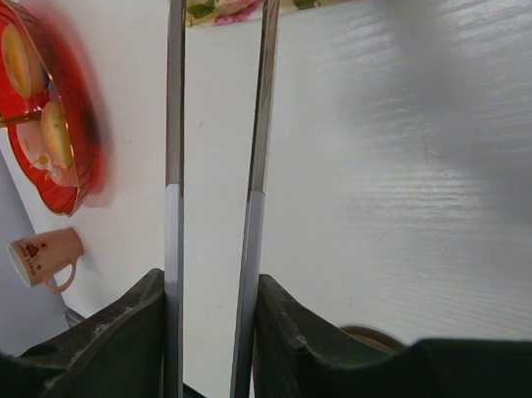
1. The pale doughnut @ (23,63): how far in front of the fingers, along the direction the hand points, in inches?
11.2
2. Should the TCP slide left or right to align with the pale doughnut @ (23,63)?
left
